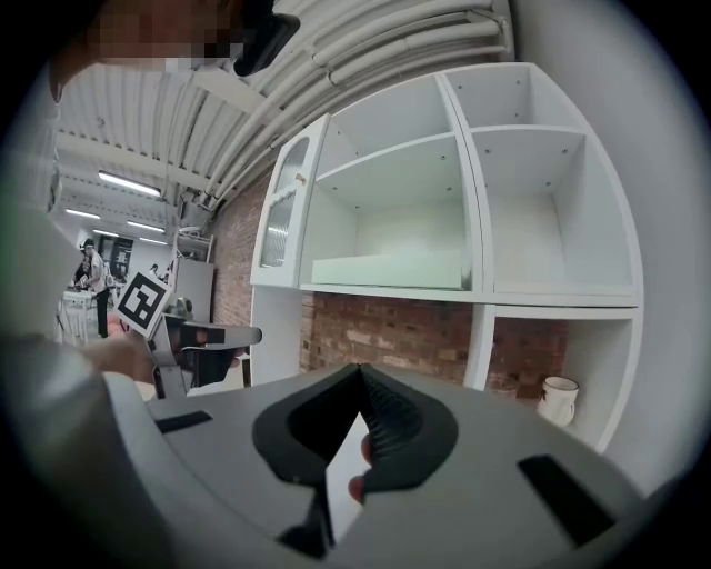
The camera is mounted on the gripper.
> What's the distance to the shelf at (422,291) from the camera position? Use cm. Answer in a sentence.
Its depth is about 25.9 cm.
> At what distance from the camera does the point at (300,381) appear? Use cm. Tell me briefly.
Approximately 7.9 cm.
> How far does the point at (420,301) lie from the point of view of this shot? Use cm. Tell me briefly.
Approximately 55.2 cm.
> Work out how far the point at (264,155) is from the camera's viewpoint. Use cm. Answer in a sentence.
I'd estimate 130.5 cm.
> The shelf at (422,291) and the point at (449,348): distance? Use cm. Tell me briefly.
Estimated: 35.5 cm.
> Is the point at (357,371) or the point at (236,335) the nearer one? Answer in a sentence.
The nearer one is the point at (357,371).
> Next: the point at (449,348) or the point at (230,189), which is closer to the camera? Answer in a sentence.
It looks like the point at (449,348) is nearer.
